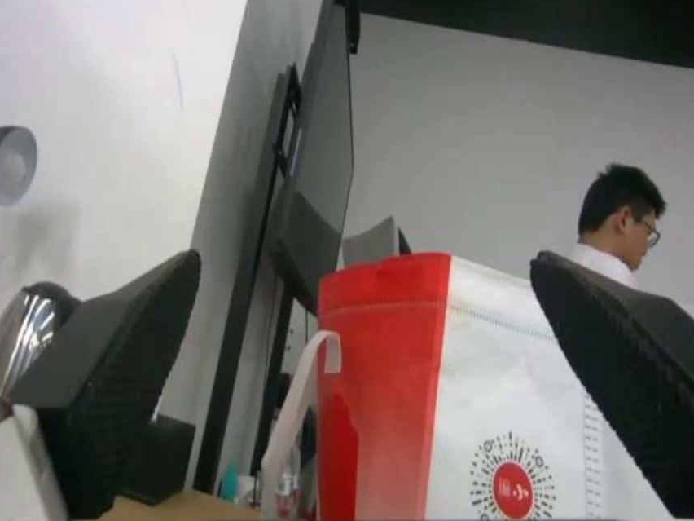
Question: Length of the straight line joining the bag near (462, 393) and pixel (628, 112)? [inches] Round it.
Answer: Around 137 in

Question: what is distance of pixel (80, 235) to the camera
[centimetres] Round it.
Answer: Around 87 cm

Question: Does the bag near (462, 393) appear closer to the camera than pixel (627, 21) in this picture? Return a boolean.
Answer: True

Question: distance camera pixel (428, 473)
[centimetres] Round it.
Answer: Around 23 cm

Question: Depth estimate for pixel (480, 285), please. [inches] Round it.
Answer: Around 10 in

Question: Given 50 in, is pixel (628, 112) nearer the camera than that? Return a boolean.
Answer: False

